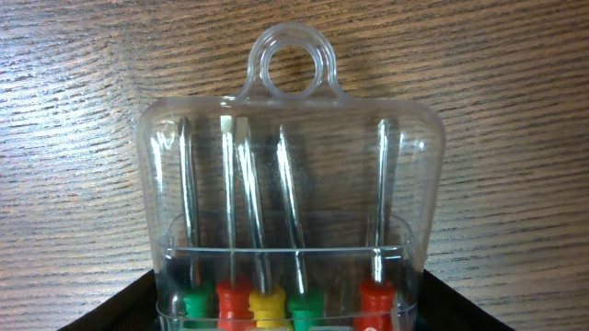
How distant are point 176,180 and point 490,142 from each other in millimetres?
94

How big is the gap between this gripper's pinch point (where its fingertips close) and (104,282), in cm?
6.3

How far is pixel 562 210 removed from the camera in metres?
0.093

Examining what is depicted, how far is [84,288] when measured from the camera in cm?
9.9

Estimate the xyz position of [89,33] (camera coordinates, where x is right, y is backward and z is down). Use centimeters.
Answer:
(-5.5, -8.1, -3.6)

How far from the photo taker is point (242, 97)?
3.28 inches

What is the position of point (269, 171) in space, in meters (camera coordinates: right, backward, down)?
(-0.006, -0.084, 0.002)

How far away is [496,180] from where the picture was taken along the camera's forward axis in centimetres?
9.1

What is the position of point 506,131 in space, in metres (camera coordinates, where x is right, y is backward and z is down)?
(0.064, -0.088, -0.010)

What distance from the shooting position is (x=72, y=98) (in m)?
0.085

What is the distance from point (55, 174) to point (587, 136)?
160 millimetres

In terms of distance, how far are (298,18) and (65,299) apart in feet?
0.386

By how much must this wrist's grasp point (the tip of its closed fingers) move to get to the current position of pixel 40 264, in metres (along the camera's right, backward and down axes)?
(-0.083, -0.002, -0.002)

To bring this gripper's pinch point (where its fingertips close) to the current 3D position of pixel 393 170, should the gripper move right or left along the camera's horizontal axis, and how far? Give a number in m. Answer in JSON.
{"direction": "right", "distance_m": 0.030}

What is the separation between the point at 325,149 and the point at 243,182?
0.025m

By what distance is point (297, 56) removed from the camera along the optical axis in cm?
8.2

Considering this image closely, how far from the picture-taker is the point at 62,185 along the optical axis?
91 mm

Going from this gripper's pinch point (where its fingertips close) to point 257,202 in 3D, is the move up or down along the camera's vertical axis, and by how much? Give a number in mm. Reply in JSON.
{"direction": "up", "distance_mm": 24}

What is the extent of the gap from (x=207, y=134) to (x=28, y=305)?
8.8 centimetres

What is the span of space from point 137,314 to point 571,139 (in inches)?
4.97

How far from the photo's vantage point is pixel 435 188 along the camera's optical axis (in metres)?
0.091

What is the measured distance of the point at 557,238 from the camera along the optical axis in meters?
0.095
